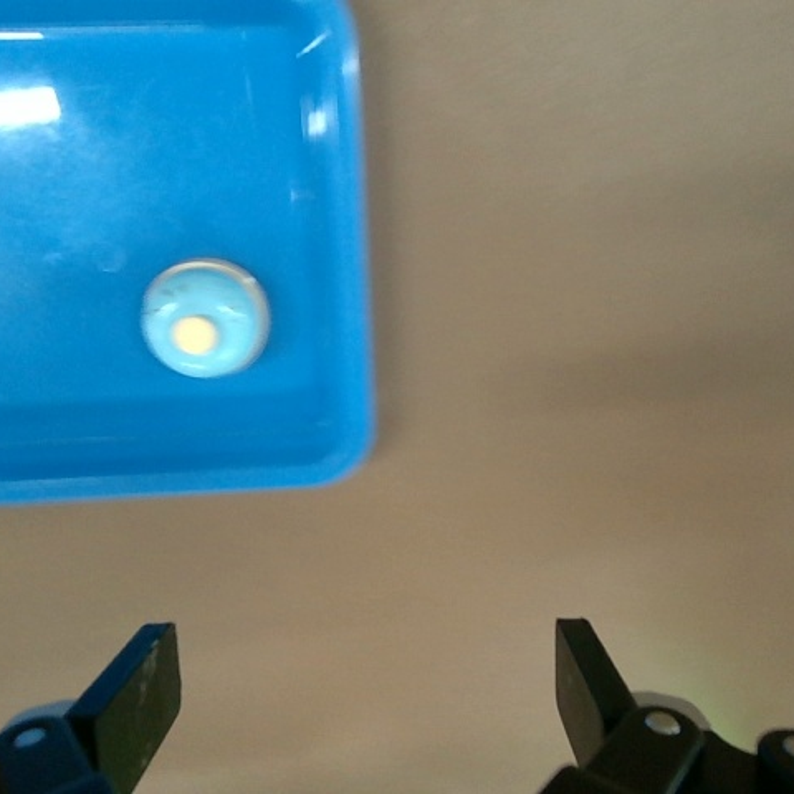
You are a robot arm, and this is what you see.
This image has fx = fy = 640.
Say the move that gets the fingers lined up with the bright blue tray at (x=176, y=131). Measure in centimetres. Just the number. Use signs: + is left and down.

10.6, -17.7

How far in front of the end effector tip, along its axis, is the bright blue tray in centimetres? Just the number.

18.3

